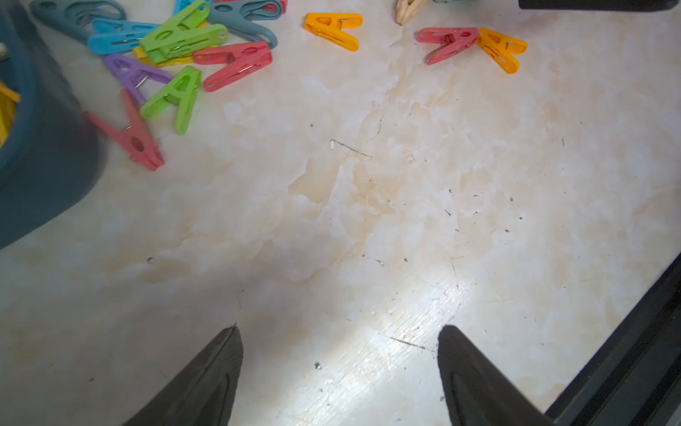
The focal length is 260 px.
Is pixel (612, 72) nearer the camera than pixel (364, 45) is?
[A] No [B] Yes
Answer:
[A]
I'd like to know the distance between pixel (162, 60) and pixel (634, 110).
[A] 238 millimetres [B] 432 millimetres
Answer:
[B]
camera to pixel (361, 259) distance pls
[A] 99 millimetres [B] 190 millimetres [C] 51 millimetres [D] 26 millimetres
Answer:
[B]
